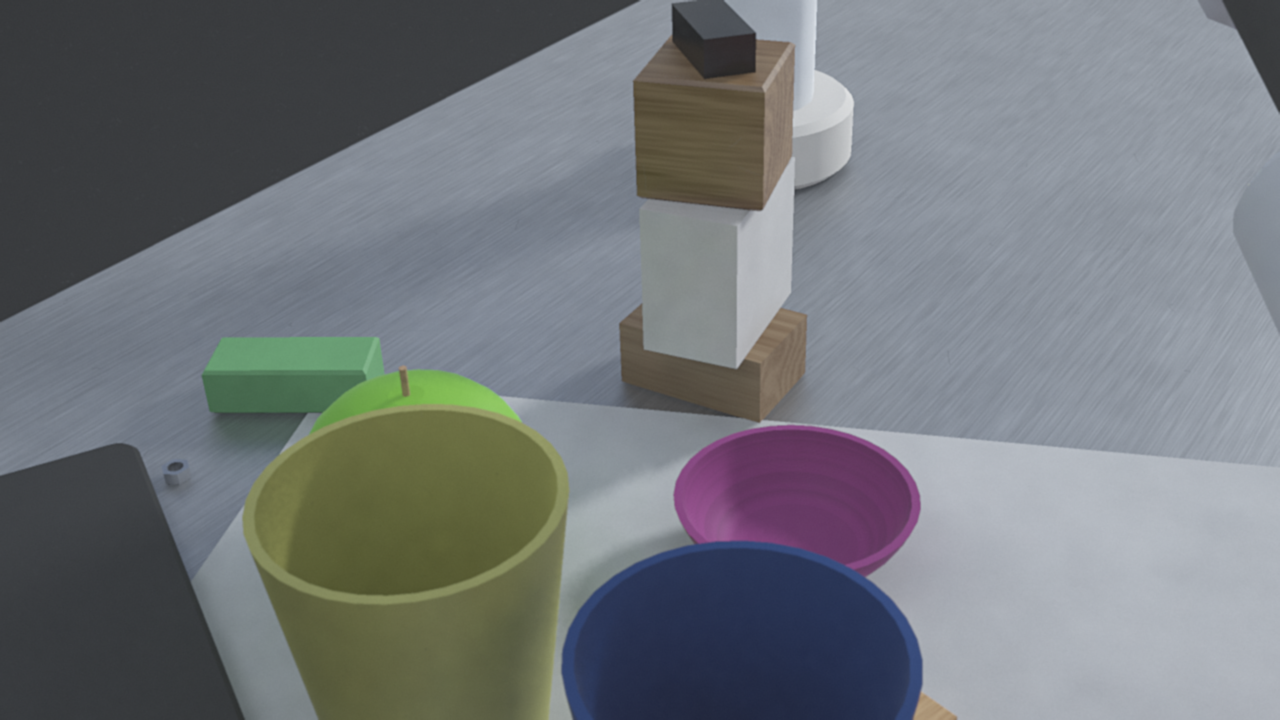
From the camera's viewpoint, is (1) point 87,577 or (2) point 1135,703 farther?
(1) point 87,577

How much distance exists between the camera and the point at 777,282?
587 millimetres

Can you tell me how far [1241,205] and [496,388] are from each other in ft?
1.082

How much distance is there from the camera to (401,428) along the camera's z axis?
417 millimetres

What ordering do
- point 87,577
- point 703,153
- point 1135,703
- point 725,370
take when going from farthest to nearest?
1. point 725,370
2. point 703,153
3. point 87,577
4. point 1135,703

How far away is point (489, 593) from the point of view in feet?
1.167

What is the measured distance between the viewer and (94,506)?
525 mm

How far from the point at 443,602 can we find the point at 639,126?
0.235 metres

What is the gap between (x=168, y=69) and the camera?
10.022 feet

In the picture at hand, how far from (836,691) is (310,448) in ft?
0.513

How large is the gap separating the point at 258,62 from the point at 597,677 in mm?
2910

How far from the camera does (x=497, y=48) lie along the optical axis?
122.13 inches

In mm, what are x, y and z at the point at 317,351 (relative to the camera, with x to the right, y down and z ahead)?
(-131, -3, 594)

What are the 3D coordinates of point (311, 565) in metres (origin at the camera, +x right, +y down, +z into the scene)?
(-0.092, 0.058, 0.411)

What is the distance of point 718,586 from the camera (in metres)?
0.380

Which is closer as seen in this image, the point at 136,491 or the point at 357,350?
the point at 136,491

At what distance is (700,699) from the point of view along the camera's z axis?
0.394 meters
